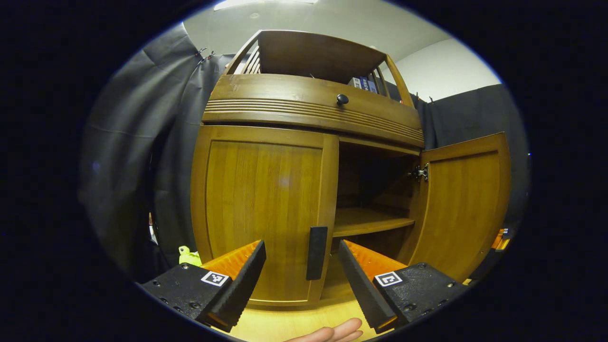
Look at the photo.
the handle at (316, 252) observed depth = 23.1 centimeters
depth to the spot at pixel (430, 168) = 27.7 centimeters
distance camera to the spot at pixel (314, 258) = 22.8 centimeters
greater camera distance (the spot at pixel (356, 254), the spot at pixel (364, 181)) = the spot at pixel (364, 181)
